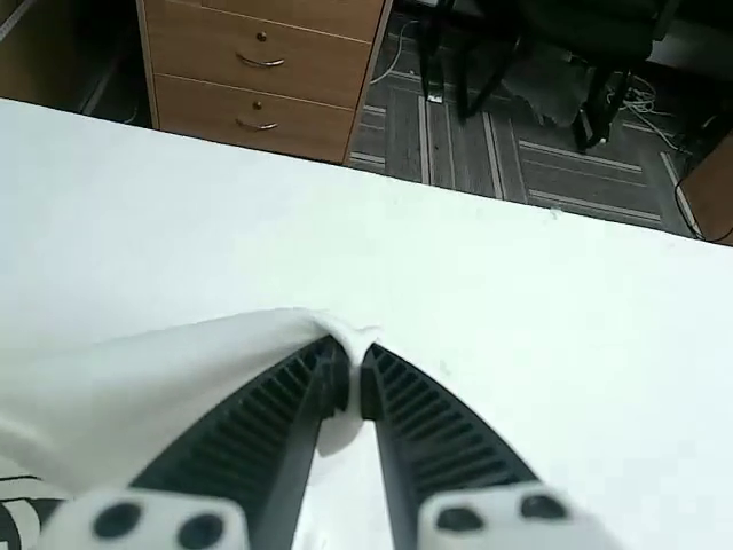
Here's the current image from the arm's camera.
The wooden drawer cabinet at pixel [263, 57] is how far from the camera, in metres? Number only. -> 1.18
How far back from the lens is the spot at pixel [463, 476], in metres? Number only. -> 0.09
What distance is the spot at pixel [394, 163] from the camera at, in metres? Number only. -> 1.53
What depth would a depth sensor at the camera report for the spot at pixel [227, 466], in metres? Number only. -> 0.09
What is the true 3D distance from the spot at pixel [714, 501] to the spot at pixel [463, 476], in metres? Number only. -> 0.38
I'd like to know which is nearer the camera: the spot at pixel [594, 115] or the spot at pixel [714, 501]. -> spot at pixel [714, 501]
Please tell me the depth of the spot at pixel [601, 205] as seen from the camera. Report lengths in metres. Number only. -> 1.63
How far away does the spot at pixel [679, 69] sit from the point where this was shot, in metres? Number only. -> 2.01
